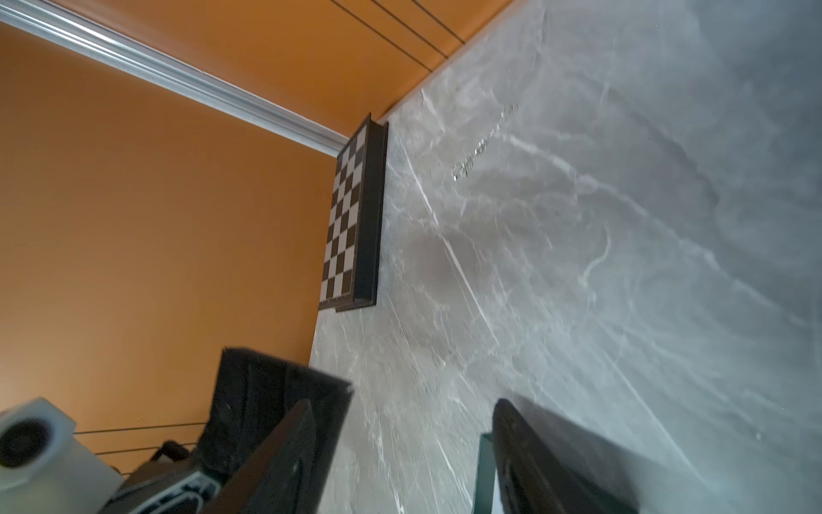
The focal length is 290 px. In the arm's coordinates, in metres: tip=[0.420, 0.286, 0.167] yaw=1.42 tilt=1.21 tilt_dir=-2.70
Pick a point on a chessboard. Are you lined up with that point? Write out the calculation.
Chessboard: pixel (352, 217)
Going straight down, the gripper lands at: (614, 406)
Gap right in the image: about -0.309 m
Gap up in the image: about 0.254 m
Image right, in the arm's axes = (cos(yaw), sin(yaw)) = (cos(1.42), sin(1.42)) = (0.150, 0.989)
Image up, in the arm's axes = (-sin(yaw), cos(yaw)) = (-0.989, 0.150)
Move = gap right * image right + gap up * image up = -0.309 * (0.150, 0.989) + 0.254 * (-0.989, 0.150) = (-0.298, -0.268) m
New position = tip + move = (0.420, 0.286) + (-0.298, -0.268) = (0.122, 0.018) m
Length of the move = sqrt((-0.298)^2 + (-0.268)^2) = 0.401 m
Lined up (within 0.02 m)? 0.401 >= 0.02, so no
